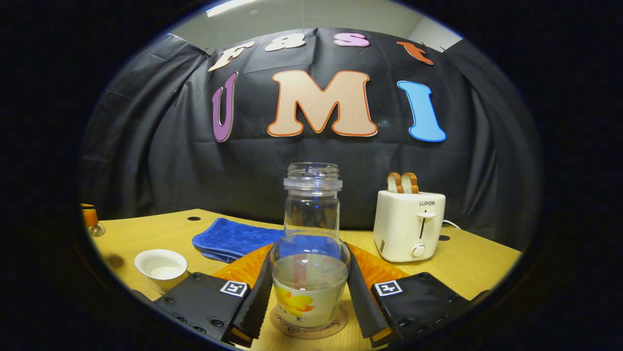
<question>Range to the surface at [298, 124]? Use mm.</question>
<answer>434 millimetres</answer>
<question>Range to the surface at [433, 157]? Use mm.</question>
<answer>380 millimetres</answer>
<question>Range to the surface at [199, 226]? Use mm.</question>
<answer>376 millimetres</answer>
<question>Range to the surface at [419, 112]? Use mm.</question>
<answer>350 millimetres</answer>
